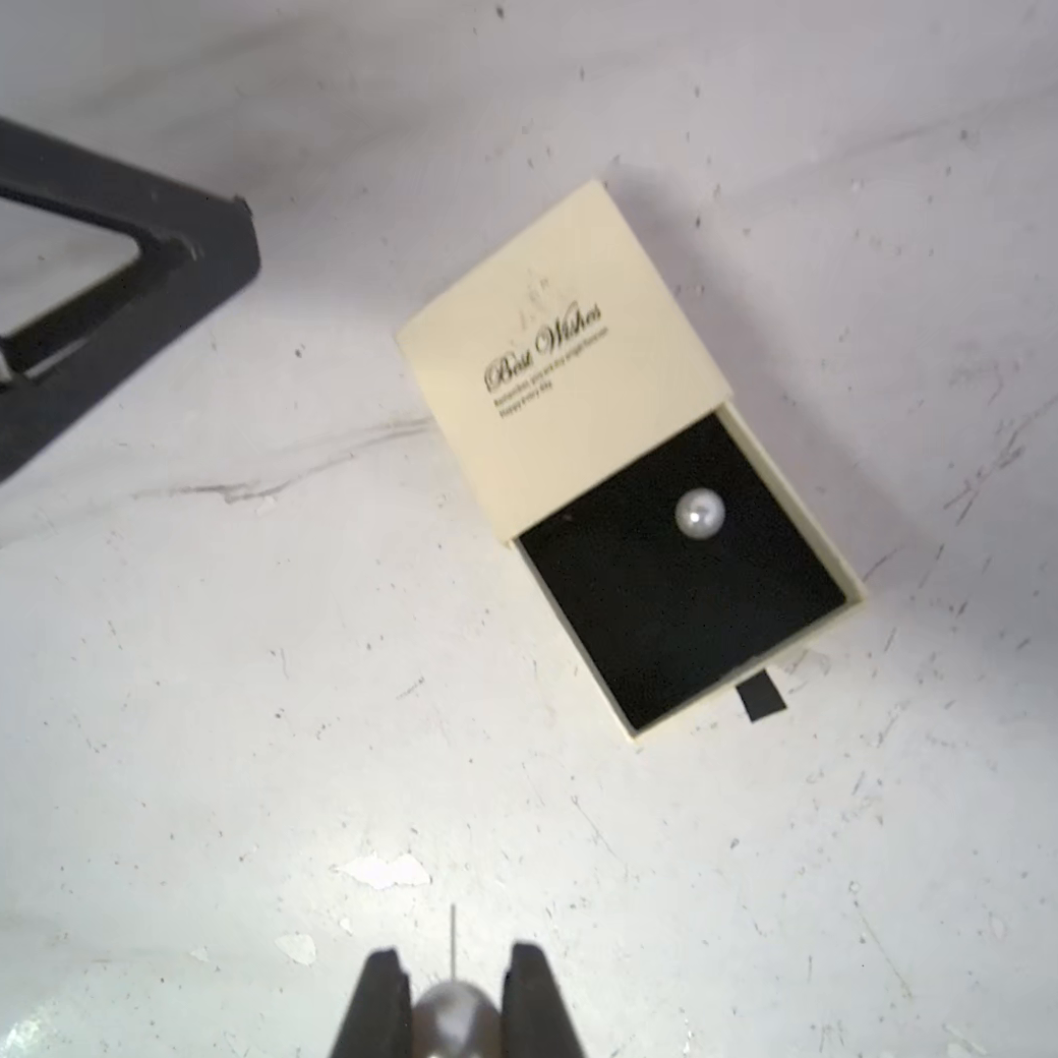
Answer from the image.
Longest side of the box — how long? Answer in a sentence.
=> In the real world, the longest dimension of the box is about 14.6 centimeters.
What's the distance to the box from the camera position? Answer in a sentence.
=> Looking through the camera, the box is about 21.1 centimeters away.
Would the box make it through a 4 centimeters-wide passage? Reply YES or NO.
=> NO
